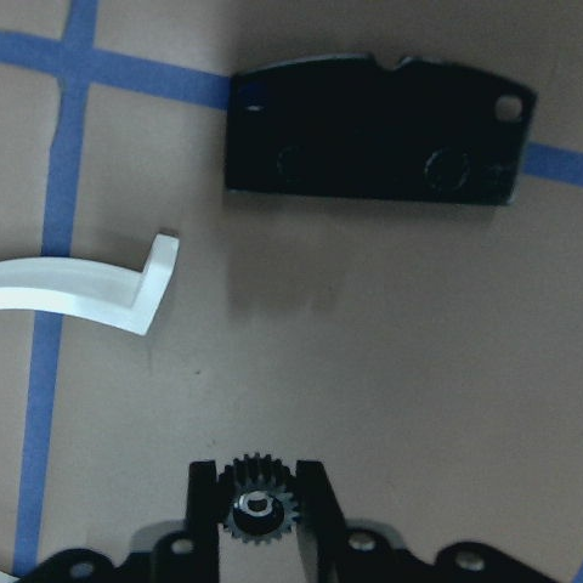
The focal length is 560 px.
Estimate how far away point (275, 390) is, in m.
0.212
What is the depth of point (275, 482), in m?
0.142
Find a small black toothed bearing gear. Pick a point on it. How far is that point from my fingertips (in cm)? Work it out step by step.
Where the fingertips would meet: at (255, 495), depth ≈ 16.0 cm
Small black toothed bearing gear: at (261, 504), depth ≈ 13.8 cm
Forward = object depth - fingertip depth = 13.8 - 16.0 = -2.2 cm
Right of the fingertips ≈ 0.0 cm
Down from the fingertips ≈ -0.6 cm
Total distance = √(forward² + right² + down²) = √((-2.2)² + 0.0² + (-0.6)²) = 2.3 cm
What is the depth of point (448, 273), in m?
0.193
